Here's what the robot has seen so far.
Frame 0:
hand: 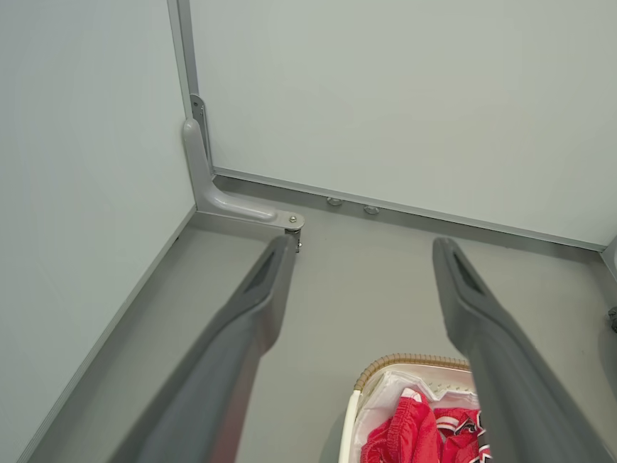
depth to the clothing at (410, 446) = 14.7 inches
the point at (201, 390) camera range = 2.5 inches
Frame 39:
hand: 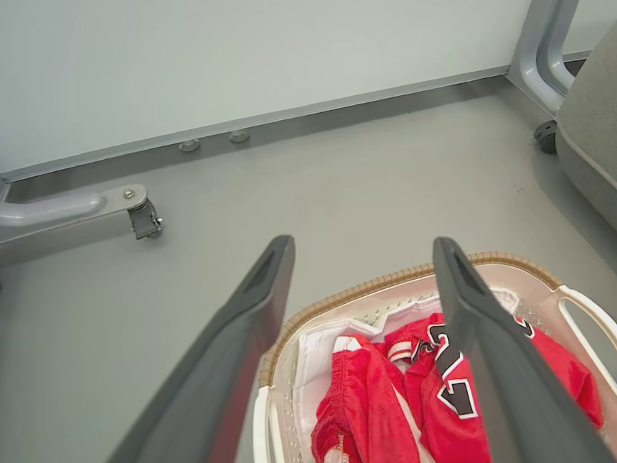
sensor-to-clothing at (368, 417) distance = 11.3 inches
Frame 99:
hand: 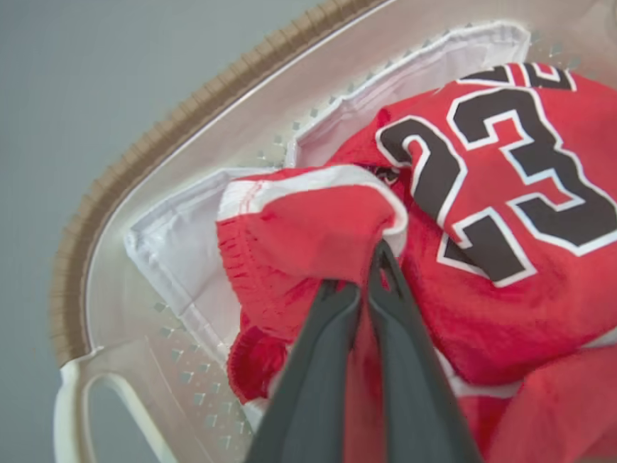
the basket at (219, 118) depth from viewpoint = 6.3 inches
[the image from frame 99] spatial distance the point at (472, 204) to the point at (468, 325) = 1.8 inches
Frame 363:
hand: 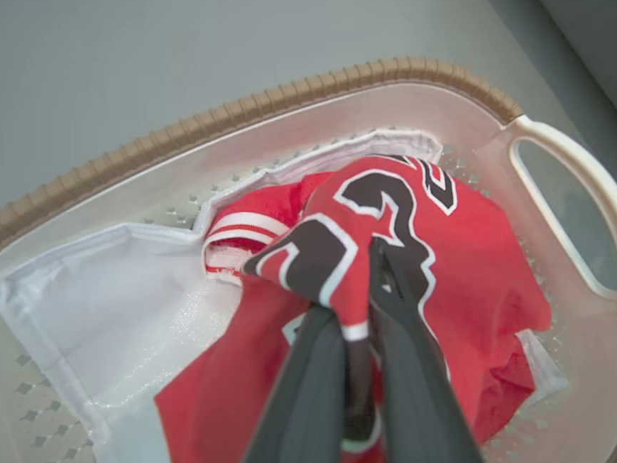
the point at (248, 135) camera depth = 6.7 inches
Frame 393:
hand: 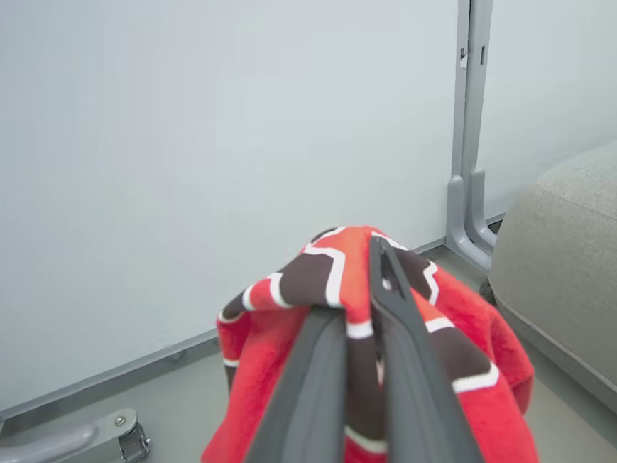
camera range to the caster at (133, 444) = 21.8 inches
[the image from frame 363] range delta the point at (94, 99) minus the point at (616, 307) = 6.1 inches
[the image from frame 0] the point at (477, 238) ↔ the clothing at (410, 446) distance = 22.9 inches
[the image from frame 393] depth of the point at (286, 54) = 20.5 inches
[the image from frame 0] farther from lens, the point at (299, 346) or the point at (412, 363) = The point at (299, 346)
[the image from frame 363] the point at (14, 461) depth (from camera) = 6.1 inches
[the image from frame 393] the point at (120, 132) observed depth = 19.4 inches
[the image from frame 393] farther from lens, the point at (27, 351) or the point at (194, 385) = The point at (194, 385)
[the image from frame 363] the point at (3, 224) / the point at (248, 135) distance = 4.0 inches
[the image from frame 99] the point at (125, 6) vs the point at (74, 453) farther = The point at (125, 6)
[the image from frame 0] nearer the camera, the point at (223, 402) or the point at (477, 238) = The point at (223, 402)
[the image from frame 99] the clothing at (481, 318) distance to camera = 4.7 inches
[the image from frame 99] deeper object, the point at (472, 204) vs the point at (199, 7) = The point at (199, 7)
